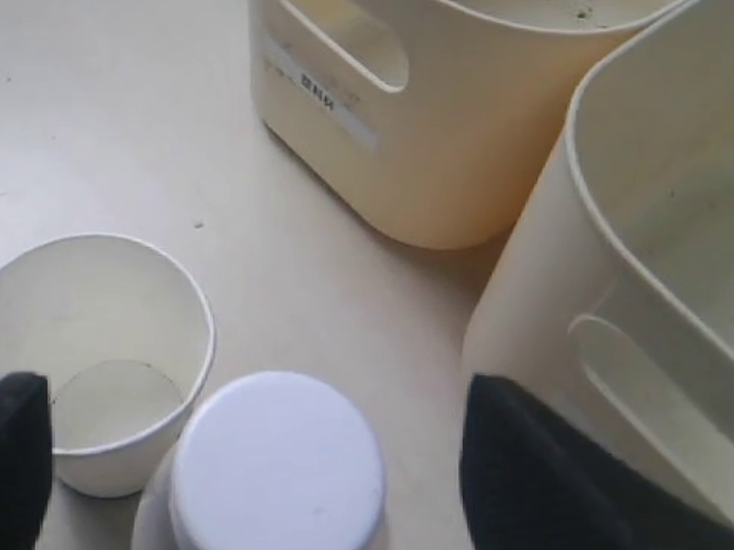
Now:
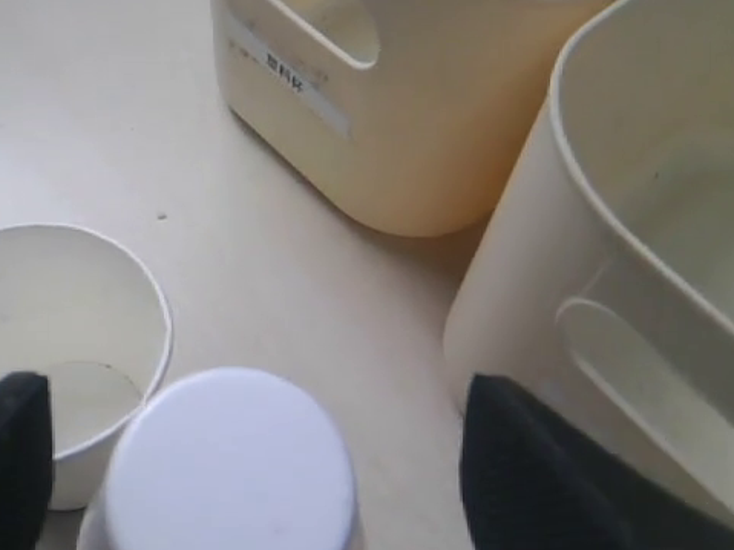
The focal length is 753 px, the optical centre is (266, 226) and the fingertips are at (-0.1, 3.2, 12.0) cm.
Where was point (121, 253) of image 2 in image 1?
[169, 263]
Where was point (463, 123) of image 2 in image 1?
[485, 145]
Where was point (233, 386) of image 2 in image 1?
[280, 387]
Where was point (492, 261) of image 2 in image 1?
[509, 277]
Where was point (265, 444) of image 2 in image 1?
[308, 437]
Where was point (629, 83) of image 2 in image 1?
[643, 112]
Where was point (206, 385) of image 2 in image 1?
[259, 385]
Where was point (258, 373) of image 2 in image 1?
[299, 376]
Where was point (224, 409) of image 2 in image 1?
[274, 406]
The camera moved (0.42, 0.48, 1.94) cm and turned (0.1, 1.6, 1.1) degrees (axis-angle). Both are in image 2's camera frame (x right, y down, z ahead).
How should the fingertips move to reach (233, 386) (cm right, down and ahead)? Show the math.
Same point in image 1: (280, 387)
Lens distortion: small
With the camera's turn undone = (280, 387) rotated by (-0.1, -1.6, -1.1) degrees = (262, 388)
Disparity in x = 262 - 233 = 29 px
Pixels from centre = 262 - 266 = -4 px
Depth = (focal length · move right - pixels from centre · move ahead) / disparity = (753 · 0.42 - (-4) · 1.94) / 29 = (316.26 - (-7.76)) / 29 = 324.02 / 29 = 11.2 cm
Right of the camera = (x - centre x) · depth / focal length = (233 - 266) · 11.2 / 753 = -0.5 cm
Down from the camera = (y - centre y) · depth / focal length = (386 - 226) · 11.2 / 753 = 2.4 cm
Offset = (right, down, depth) - fingertips = (-0.5, 2.4, 11.2) - (-0.1, 3.2, 12.0) = (-0.4, -0.8, -0.8) cm
If I closed now, would that point be between the fingertips? maybe
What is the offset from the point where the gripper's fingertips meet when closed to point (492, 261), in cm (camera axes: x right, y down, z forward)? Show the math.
Same point in image 1: (509, 277)
Lens distortion: small
With the camera's turn undone = (509, 277) rotated by (-0.1, -1.6, -1.1) degrees = (487, 273)
Disparity in y = 273 - 261 = 12 px
Pixels from centre = 273 - 226 = 47 px
Depth = (focal length · move down - pixels from centre · move ahead) / disparity = (753 · 0.48 - 47 · 1.94) / 12 = (361.44 - 91.18) / 12 = 270.26 / 12 = 22.5 cm
Right of the camera = (x - centre x) · depth / focal length = (492 - 266) · 22.5 / 753 = 6.8 cm
Down from the camera = (y - centre y) · depth / focal length = (261 - 226) · 22.5 / 753 = 1.0 cm
Offset = (right, down, depth) - fingertips = (6.8, 1.0, 22.5) - (-0.1, 3.2, 12.0) = (6.9, -2.2, 10.5) cm
If I closed now, would that point be between the fingertips? no
